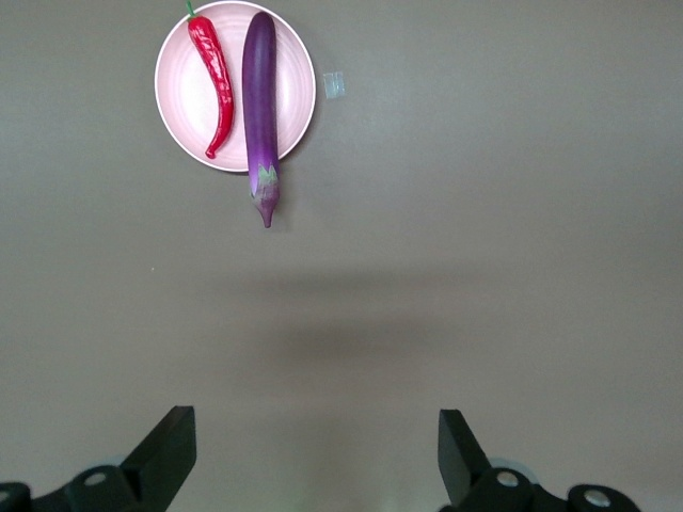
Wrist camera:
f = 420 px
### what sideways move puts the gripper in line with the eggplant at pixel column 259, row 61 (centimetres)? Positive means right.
-8.9

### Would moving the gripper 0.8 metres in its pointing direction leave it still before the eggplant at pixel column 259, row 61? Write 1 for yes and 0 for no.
0

